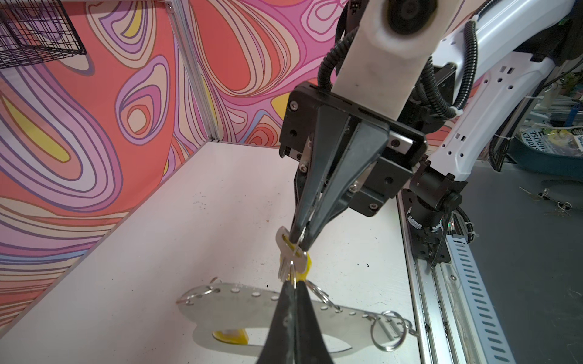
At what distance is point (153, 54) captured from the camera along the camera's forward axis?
0.625m

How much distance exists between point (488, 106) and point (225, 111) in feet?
2.608

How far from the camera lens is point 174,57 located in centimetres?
69.3

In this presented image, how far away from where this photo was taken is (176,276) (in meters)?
0.431

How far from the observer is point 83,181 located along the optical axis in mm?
494

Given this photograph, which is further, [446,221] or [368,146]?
[446,221]

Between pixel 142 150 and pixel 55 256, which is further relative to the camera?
pixel 142 150

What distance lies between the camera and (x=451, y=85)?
0.224m

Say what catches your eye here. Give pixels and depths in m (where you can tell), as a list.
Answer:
- silver keys (285, 256): 0.109 m
- keyring (240, 302)

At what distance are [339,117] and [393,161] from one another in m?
0.054

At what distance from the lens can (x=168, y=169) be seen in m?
0.722

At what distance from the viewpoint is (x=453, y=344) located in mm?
326

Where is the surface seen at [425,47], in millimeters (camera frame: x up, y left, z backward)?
(56, -61, -94)

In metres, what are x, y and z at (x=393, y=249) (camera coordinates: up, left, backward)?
(-0.146, -0.222, -0.450)

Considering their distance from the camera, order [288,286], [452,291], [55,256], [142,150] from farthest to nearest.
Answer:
[142,150] → [55,256] → [452,291] → [288,286]

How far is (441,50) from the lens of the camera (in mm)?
235

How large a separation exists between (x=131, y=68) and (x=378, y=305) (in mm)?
817

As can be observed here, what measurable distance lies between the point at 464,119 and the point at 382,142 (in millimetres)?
344
